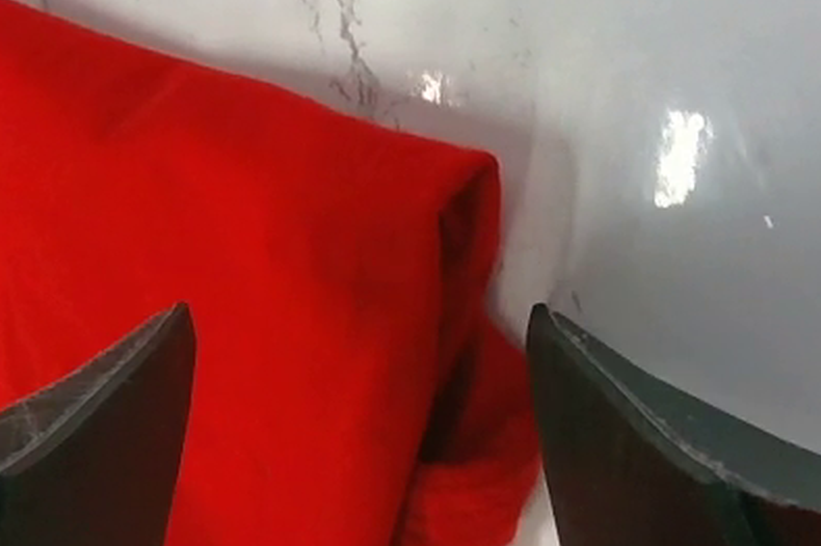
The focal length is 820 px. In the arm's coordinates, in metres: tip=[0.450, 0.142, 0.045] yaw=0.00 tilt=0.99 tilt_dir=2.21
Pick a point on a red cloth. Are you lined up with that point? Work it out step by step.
Red cloth: pixel (360, 459)
Where the gripper would land, going straight down: (378, 325)
Gap right in the image ≈ -0.003 m
Gap up in the image ≈ -0.027 m
Image right, in the arm's axes = (cos(yaw), sin(yaw)) = (cos(0.00), sin(0.00)) = (1.000, 0.000)
Image up, in the arm's axes = (-sin(yaw), cos(yaw)) = (0.000, 1.000)
Move = gap right × image right + gap up × image up = -0.003 × (1.000, 0.000) + (-0.027) × (0.000, 1.000) = (-0.003, -0.027) m
Goal = tip + move = (0.450, 0.142) + (-0.003, -0.027) = (0.447, 0.115) m
Length of the move = √((-0.003)² + (-0.027)²) = 0.027 m
Lined up (within 0.02 m)? 0.027 ≥ 0.02, so no
